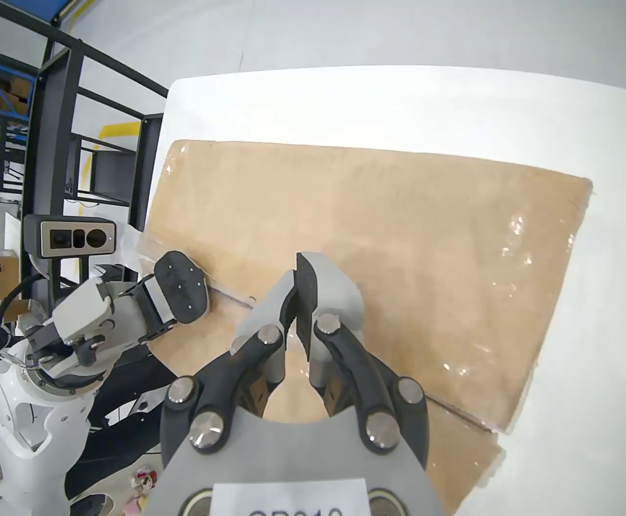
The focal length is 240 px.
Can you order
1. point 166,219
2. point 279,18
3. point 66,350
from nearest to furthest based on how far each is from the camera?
point 66,350
point 166,219
point 279,18

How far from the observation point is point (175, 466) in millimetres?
52

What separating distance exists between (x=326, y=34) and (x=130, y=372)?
150.7 centimetres

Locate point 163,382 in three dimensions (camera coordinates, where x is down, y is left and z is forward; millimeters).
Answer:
(470, 528, 857)

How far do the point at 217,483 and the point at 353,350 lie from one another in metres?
0.045

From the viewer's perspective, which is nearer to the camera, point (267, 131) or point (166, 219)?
point (166, 219)

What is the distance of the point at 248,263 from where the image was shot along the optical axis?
18.4 centimetres

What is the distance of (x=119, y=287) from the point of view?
0.207m

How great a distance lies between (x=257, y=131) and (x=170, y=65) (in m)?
1.572

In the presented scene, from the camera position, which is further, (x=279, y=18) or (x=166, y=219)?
(x=279, y=18)

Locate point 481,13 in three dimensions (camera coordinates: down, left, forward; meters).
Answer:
(-0.815, -0.590, 0.693)

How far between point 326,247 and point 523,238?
0.103m

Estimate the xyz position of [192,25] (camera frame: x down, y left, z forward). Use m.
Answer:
(-1.364, 0.675, 1.290)

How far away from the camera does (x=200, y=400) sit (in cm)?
6.3

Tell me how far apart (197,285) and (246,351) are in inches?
4.93

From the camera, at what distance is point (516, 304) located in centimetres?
10.7

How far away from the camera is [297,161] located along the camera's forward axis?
16.7cm

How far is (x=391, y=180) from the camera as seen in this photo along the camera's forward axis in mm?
137

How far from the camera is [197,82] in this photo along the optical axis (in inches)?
18.29

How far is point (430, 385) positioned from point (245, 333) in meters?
0.104

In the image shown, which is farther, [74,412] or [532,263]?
[74,412]

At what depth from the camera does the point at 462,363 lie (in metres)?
0.117

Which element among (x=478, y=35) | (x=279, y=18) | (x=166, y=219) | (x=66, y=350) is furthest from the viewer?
(x=279, y=18)
